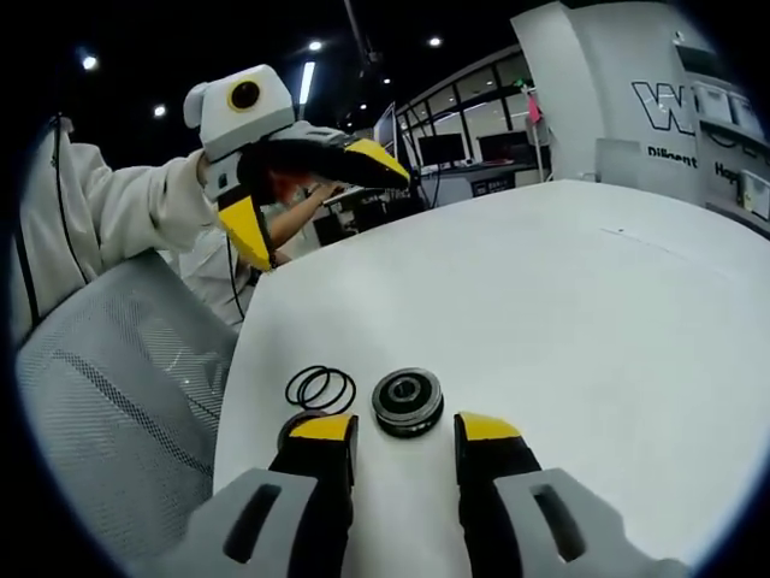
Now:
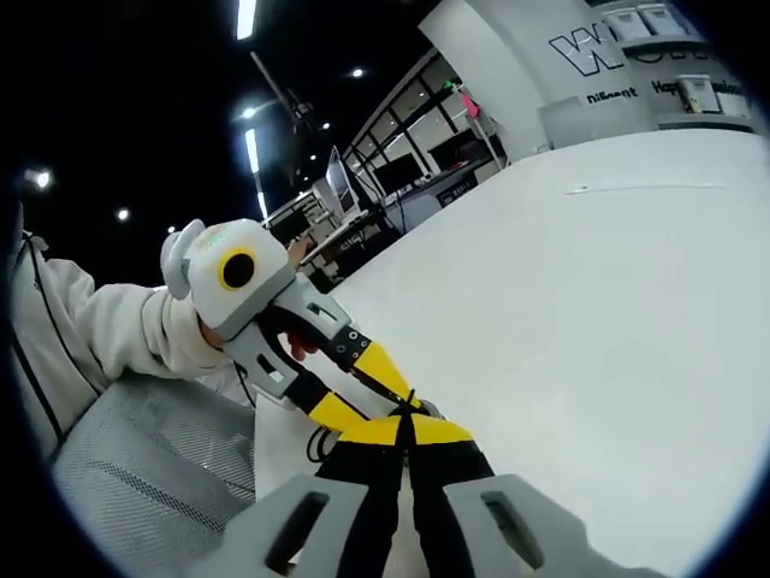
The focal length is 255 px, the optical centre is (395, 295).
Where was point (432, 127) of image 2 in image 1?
[489, 116]
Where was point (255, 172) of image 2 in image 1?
[302, 104]
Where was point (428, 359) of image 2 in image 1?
[429, 333]
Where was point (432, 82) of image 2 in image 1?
[504, 75]
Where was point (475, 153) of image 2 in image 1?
[523, 156]
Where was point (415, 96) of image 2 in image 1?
[483, 83]
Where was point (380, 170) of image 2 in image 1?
[425, 140]
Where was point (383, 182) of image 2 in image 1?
[423, 152]
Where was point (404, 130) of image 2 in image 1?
[461, 110]
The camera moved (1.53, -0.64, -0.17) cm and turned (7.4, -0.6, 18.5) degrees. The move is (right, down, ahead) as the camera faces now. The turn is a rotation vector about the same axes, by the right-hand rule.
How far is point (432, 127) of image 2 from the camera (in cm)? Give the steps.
In image 1: (489, 116)
Lens distortion: too large to triangulate
Depth ≈ 331.8 cm
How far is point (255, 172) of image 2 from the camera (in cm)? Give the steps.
In image 1: (302, 104)
Lens distortion: too large to triangulate
Depth ≈ 323.7 cm
